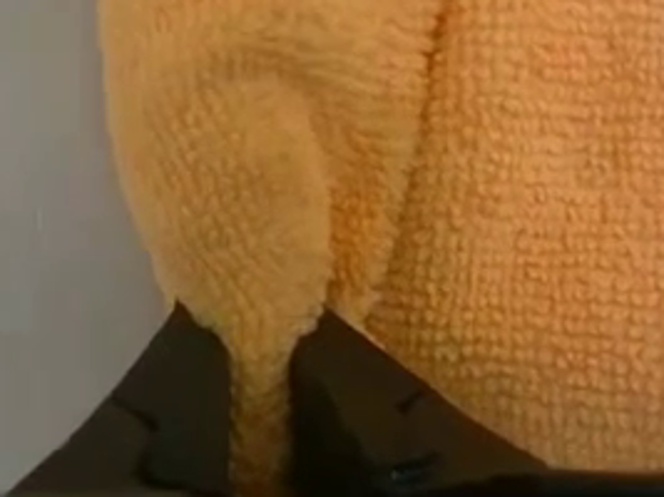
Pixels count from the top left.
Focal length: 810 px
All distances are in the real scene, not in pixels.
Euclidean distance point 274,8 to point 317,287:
32 millimeters
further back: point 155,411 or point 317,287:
point 317,287
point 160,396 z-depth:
74 millimeters
